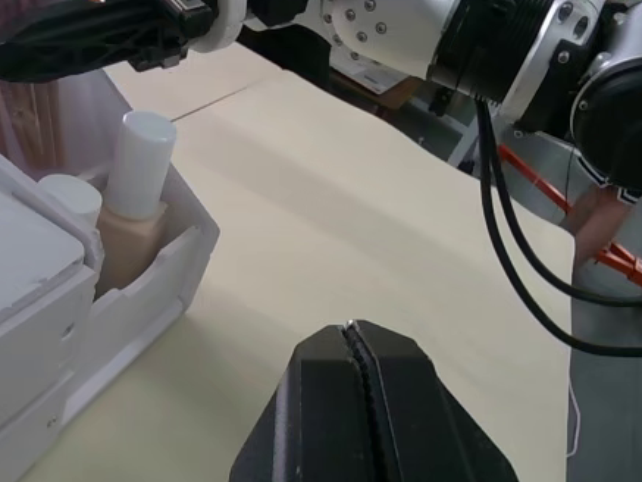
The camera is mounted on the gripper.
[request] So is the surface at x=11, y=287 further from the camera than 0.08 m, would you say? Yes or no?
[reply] Yes.
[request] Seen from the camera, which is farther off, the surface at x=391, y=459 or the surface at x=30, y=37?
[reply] surface at x=30, y=37
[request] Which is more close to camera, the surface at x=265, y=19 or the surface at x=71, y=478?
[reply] surface at x=71, y=478
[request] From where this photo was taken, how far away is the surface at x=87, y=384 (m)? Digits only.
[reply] 0.254
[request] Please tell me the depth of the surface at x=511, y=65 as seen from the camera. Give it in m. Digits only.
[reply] 0.275
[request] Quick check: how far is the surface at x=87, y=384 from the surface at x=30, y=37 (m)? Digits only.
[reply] 0.146
